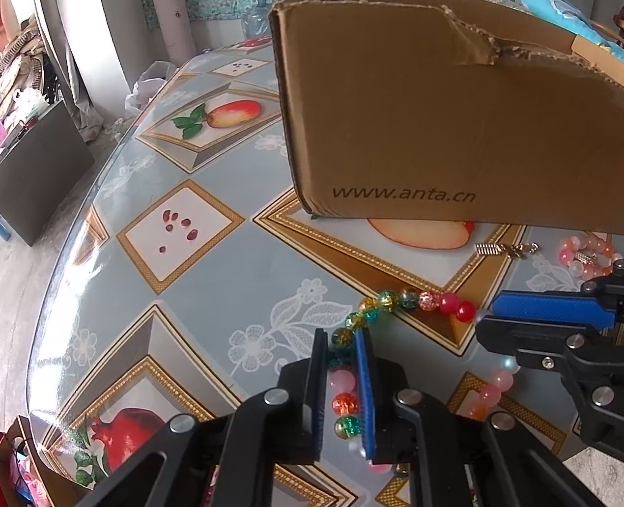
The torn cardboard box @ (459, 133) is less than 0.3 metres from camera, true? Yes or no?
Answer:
Yes
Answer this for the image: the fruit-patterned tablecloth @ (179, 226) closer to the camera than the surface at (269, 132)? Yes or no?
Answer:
Yes
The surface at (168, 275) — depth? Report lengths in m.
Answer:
Depth: 0.155 metres.
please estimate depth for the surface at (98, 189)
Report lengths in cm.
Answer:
Maybe 21.8 centimetres.
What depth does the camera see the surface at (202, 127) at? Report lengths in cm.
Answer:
Maybe 24.9 centimetres.
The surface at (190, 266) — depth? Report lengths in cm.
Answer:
15.8 centimetres or so.
